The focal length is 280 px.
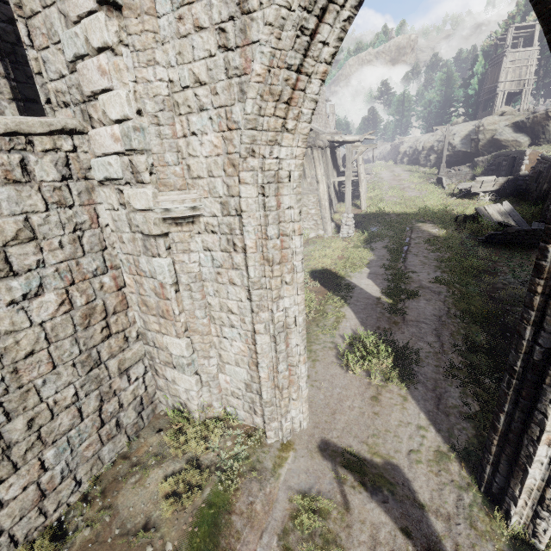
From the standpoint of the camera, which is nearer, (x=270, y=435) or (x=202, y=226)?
(x=202, y=226)

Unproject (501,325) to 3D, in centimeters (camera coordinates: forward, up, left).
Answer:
(792, -142, -650)

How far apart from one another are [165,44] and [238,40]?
3.90 feet

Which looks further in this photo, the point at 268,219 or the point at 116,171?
the point at 116,171

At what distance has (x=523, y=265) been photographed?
416 inches

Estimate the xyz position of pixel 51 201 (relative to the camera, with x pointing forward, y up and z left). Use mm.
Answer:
(4301, 1149, 3501)

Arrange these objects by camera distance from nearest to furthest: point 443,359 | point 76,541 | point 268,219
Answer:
point 268,219, point 76,541, point 443,359

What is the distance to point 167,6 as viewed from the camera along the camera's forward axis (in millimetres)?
3660

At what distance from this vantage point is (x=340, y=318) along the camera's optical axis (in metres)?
8.77

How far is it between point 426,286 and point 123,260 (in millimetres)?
9566

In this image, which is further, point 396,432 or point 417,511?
point 396,432

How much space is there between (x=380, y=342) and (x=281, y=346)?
3386 millimetres

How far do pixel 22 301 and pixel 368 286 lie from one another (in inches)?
377

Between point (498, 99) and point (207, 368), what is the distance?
43400mm

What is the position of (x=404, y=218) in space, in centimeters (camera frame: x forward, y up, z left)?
(1722, 358, -804)

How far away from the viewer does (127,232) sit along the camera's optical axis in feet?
16.3

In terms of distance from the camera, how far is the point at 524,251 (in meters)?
11.7

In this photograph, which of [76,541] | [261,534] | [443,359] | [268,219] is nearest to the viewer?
[268,219]

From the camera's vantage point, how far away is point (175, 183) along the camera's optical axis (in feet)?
14.5

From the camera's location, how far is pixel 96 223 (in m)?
4.94

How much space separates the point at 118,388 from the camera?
5.65m

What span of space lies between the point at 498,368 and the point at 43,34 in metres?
10.9

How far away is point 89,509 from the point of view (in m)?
4.97
